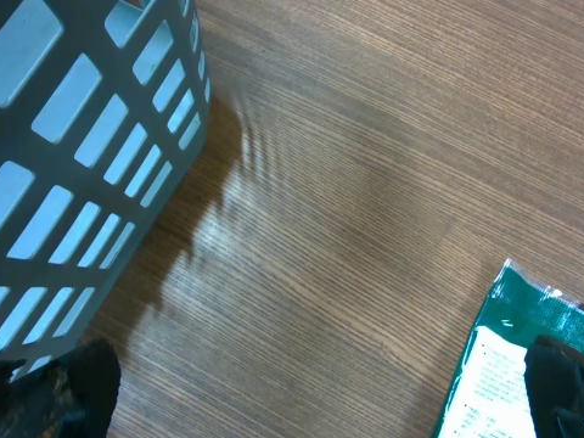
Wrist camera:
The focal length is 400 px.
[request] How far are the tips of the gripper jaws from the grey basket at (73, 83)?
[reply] Roughly 11.3 cm
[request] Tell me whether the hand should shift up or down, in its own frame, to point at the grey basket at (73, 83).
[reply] Up
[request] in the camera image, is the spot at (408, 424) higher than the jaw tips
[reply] No
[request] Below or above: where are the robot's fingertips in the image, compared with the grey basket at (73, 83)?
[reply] Below
